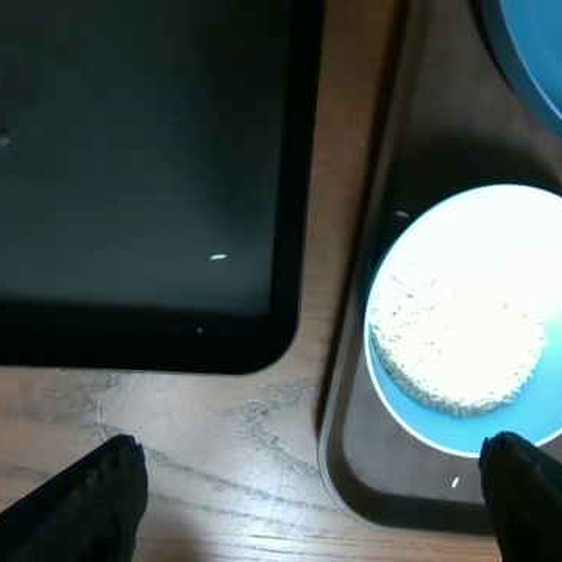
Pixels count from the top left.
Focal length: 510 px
Does the black tray seen at column 464, row 139 appear somewhere other than right of the photo's centre?
a: yes b: no
Answer: b: no
Suppose the lens faces south horizontally: is the bowl seen at column 509, row 231 more to the west or east of the image centre?
a: east b: west
Answer: b: west
